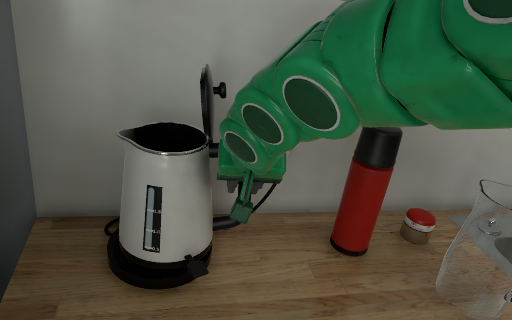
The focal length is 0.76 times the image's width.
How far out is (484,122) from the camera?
0.234m

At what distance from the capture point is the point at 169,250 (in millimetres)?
604

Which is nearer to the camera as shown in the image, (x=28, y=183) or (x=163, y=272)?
(x=163, y=272)

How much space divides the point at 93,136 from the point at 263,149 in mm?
409

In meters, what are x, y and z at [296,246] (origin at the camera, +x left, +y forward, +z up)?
(-0.080, 0.782, -0.171)

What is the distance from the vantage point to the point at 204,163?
59.3 cm

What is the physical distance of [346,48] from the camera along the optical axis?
10.02 inches

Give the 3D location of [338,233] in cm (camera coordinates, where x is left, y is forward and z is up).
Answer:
(-16.1, 77.2, -14.4)

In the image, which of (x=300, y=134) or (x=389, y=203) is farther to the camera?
(x=389, y=203)

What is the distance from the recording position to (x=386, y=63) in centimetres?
22.7

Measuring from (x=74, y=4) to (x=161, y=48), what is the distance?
14.2 centimetres

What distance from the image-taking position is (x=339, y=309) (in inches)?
25.48

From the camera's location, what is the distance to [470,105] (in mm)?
219

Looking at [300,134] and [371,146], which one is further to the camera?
[371,146]

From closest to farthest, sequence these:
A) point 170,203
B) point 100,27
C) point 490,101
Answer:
point 490,101, point 170,203, point 100,27

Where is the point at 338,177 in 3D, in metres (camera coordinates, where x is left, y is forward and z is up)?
(-0.183, 0.874, -0.039)

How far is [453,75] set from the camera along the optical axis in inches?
7.80

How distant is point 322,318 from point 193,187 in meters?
0.292

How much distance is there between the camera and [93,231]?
0.737 meters

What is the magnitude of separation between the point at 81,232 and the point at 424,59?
2.268ft

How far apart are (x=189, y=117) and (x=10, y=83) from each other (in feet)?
0.959

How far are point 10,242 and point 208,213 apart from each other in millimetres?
425

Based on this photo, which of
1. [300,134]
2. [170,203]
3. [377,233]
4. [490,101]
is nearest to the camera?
[490,101]
